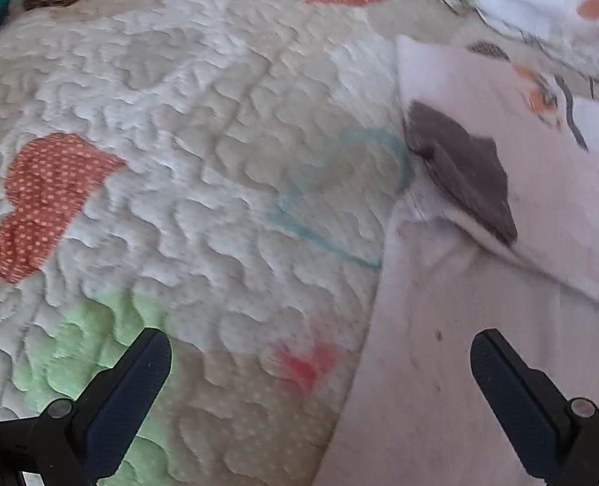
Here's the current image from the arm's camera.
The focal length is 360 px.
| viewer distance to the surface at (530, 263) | 0.190 m |
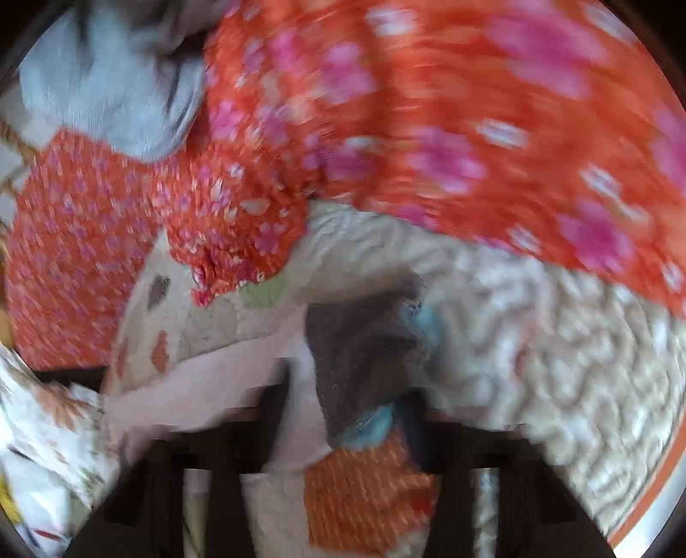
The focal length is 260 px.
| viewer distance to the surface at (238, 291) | 0.237 m |
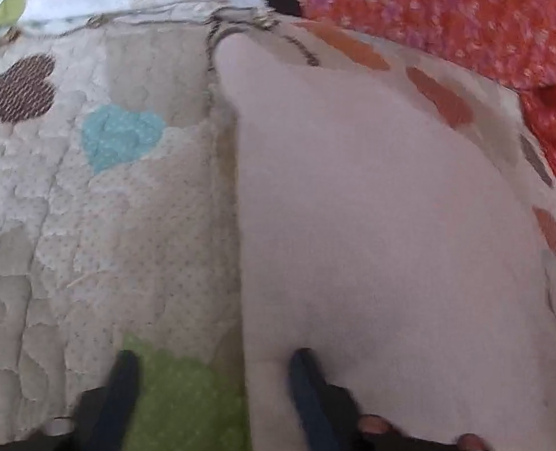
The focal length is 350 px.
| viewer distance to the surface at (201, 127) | 0.206 m |
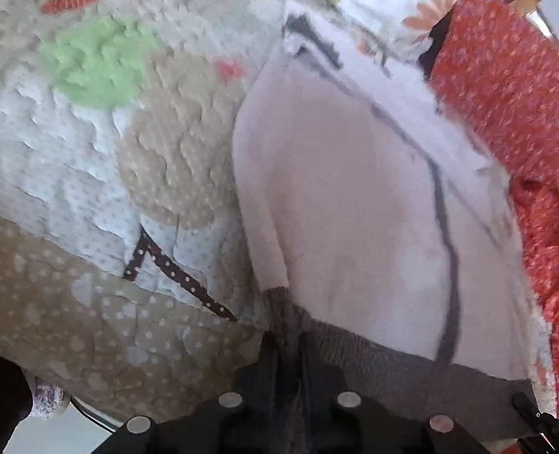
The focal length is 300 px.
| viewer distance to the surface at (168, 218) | 0.139 m |
